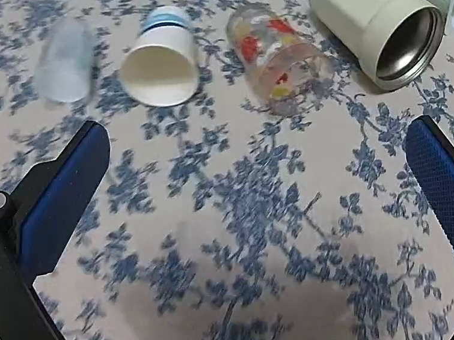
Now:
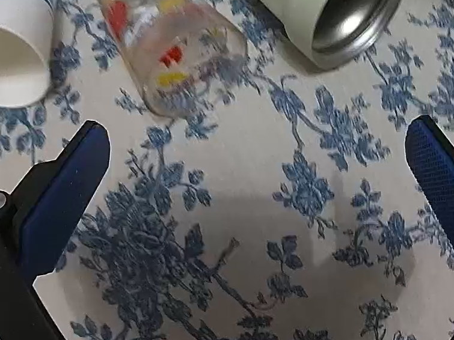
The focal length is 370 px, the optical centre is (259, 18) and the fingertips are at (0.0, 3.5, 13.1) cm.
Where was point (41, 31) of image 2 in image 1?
[193, 54]
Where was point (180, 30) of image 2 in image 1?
[291, 60]
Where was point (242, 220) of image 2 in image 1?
[325, 181]
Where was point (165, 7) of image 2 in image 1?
[285, 43]
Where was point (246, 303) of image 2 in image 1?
[323, 234]
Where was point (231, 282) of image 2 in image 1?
[314, 220]
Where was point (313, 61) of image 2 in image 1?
[377, 85]
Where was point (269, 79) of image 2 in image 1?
[346, 95]
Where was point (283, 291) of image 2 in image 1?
[348, 228]
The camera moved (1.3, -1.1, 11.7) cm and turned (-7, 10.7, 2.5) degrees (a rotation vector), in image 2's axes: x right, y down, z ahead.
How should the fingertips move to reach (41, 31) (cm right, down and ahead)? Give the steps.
Same point in image 1: (193, 54)
Lens distortion: too large to triangulate
Estimated depth ≈ 19.8 cm
Right of the camera ≈ -13.3 cm
Down from the camera ≈ 0.8 cm
From the fingertips = (right, down, depth) - fingertips = (-13.3, 0.8, 19.8) - (0.0, 3.5, 13.1) = (-13.3, -2.7, 6.7) cm
Would closing now pinch that exact spot? no
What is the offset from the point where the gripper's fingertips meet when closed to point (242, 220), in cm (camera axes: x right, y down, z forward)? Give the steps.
Same point in image 1: (325, 181)
Lens distortion: noticeable, but triangulation still works here
Without the rotation = (325, 181) rotated by (7, -10.7, -2.5) degrees = (259, 126)
Parallax in y = 126 - 220 = -94 px
Pixels from centre = 126 - 18 = 108 px
Depth = (focal length · move down - pixels from centre · move ahead) / parallax = (370 · (-1.1) - 108 · 11.7) / (-94) = (-407 - 1263.6) / (-94) = -1670.6 / (-94) = 17.8 cm
Right of the camera ≈ -0.9 cm
Down from the camera ≈ 10.9 cm
From the fingertips = (right, down, depth) - fingertips = (-0.9, 10.9, 17.8) - (0.0, 3.5, 13.1) = (-0.9, 7.4, 4.7) cm
Would closing now pinch that exact spot? no
